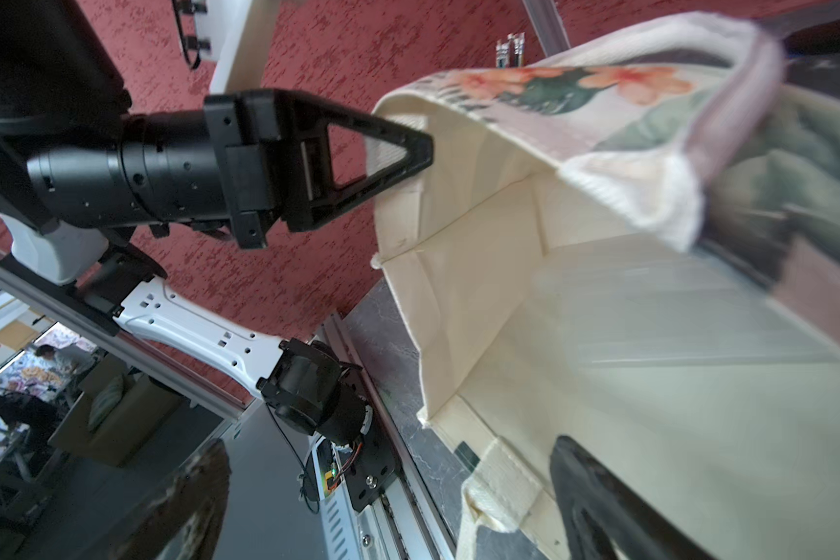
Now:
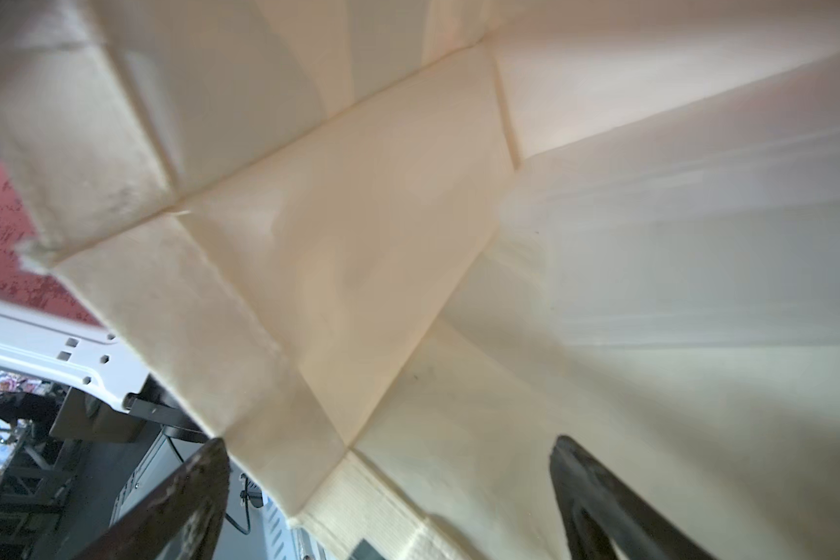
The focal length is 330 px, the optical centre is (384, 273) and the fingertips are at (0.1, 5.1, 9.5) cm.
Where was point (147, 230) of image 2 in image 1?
[406, 255]
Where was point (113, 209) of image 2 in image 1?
[400, 246]
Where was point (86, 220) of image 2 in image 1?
[392, 249]
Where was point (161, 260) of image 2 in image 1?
[410, 269]
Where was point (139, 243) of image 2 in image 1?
[404, 260]
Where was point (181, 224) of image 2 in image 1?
[416, 255]
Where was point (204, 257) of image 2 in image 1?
[423, 271]
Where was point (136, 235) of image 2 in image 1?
[403, 257]
